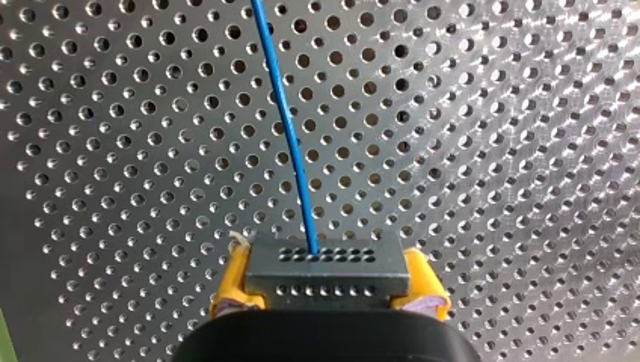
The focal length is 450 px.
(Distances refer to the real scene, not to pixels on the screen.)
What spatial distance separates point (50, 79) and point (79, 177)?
2.45 inches

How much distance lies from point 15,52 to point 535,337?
39.0cm

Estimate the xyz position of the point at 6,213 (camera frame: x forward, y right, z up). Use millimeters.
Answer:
(302, -209, -13)

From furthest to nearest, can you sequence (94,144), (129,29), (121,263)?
1. (121,263)
2. (94,144)
3. (129,29)

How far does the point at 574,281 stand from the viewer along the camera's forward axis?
1.039ft

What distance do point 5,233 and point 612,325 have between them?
16.87 inches

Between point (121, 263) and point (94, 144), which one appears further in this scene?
point (121, 263)

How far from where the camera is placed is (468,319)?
32.6cm

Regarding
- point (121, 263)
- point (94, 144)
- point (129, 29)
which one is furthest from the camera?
point (121, 263)

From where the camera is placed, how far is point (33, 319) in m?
0.327

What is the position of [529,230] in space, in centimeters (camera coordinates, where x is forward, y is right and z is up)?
(30.5, 13.8, -2.4)

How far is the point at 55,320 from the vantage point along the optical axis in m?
0.327

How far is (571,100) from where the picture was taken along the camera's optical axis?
0.278m

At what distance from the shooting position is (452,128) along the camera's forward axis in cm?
28.7

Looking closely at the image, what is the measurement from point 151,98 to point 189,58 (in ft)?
0.112

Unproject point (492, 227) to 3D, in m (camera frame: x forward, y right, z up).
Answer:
(0.308, 0.115, -0.022)

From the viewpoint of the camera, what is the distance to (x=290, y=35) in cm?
26.7

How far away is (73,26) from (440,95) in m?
0.221

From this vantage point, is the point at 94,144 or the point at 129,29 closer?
the point at 129,29

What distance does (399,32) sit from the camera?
0.874 ft

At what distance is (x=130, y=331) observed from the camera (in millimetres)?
329

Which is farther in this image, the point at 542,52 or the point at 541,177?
the point at 541,177
